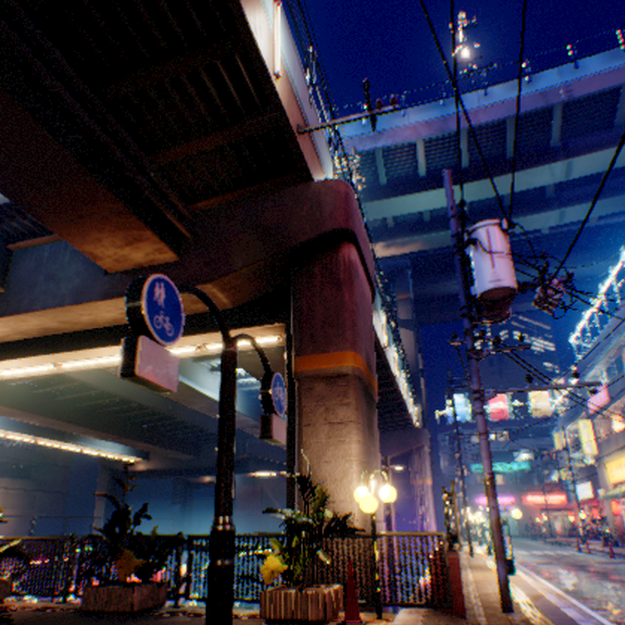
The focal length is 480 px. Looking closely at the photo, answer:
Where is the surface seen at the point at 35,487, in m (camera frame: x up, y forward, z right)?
(-19.30, 50.31, -30.58)

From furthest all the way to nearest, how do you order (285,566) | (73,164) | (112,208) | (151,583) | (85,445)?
(85,445)
(112,208)
(73,164)
(151,583)
(285,566)

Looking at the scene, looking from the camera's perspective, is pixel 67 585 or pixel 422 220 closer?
pixel 67 585

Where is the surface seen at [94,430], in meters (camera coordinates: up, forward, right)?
(-8.01, 31.22, -14.69)

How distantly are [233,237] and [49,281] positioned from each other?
211 inches

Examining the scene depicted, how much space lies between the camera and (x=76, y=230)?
10774 mm

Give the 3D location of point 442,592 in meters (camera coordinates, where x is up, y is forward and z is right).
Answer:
(-4.74, 7.66, 2.18)

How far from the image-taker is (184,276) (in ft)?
38.2

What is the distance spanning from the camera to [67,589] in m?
8.97

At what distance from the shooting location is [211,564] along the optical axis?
3935 millimetres

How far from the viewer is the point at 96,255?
38.5 ft

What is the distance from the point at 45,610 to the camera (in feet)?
26.2

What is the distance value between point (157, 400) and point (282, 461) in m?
14.0

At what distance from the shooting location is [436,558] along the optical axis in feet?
25.3

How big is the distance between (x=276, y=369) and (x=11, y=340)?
967 centimetres

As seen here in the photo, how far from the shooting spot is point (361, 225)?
12894 mm

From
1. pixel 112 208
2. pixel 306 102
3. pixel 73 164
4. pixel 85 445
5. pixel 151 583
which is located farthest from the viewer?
pixel 85 445

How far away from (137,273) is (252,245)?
10.2ft

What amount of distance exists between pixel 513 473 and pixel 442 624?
6731 cm

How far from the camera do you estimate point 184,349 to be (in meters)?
13.4

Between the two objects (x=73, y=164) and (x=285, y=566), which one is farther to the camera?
(x=73, y=164)

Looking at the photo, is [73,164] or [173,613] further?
[73,164]

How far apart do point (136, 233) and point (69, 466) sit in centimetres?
5519
